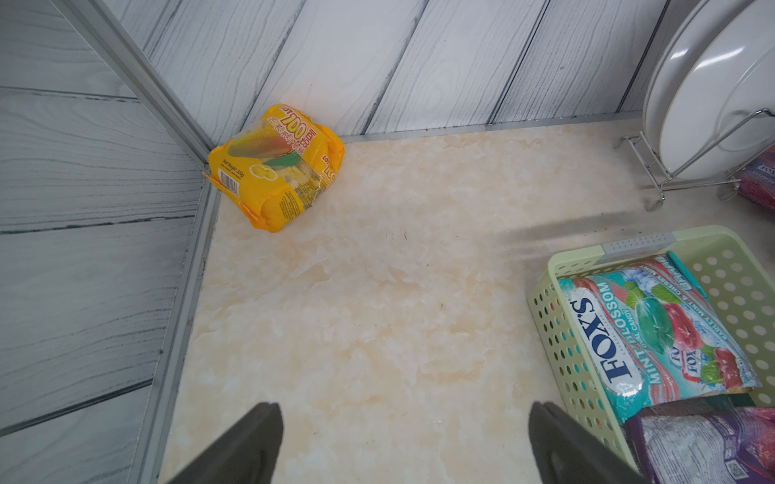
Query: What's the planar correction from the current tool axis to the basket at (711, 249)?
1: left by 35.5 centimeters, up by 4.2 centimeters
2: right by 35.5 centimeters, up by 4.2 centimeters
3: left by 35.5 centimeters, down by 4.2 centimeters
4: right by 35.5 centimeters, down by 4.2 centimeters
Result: 4
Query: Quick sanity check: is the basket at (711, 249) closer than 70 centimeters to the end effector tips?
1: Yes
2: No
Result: 1
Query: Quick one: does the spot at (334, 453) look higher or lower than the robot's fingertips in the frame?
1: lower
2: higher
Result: 1
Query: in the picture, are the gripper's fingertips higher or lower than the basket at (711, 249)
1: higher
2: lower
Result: 2
